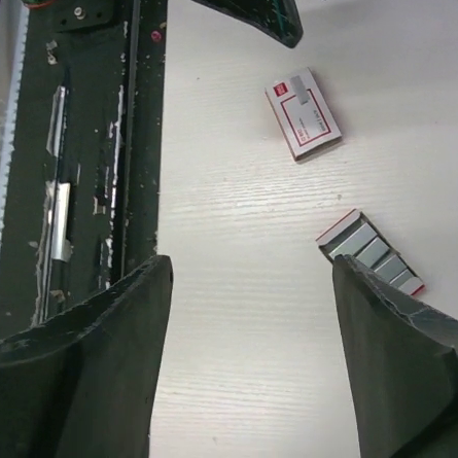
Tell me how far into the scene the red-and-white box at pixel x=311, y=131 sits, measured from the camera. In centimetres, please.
About 35 cm.
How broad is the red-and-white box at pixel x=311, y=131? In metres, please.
I'd put it at 0.04 m.
